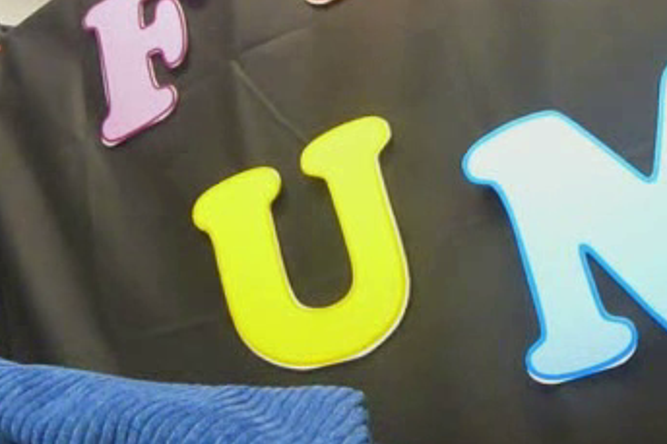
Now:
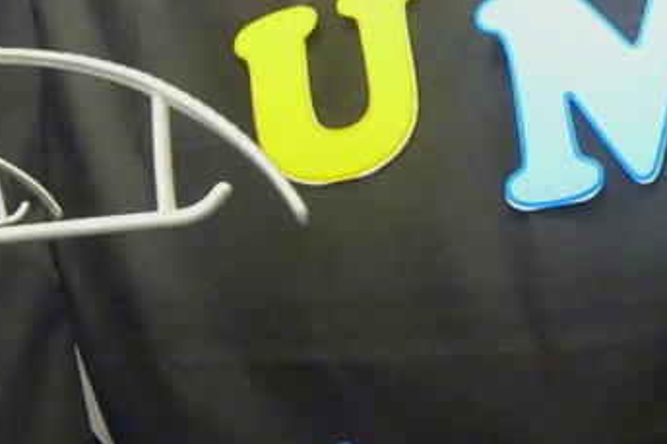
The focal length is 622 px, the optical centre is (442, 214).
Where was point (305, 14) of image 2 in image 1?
[267, 176]
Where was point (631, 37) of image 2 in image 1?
[645, 169]
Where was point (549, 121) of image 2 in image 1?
[566, 280]
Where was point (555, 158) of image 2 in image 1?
[578, 321]
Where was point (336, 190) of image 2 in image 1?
[333, 376]
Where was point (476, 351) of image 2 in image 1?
out of view
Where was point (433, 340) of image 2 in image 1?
out of view
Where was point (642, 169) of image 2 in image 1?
out of view
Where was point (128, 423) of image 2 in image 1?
out of view
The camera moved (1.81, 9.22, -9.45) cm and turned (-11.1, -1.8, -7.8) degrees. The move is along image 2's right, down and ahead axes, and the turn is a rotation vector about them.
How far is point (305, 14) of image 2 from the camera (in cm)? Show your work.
Match in image 1: (267, 176)
Lens distortion: too large to triangulate
Depth ≈ 82.6 cm
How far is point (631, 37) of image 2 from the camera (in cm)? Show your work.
Match in image 1: (645, 169)
Lens distortion: too large to triangulate
Depth ≈ 67.6 cm
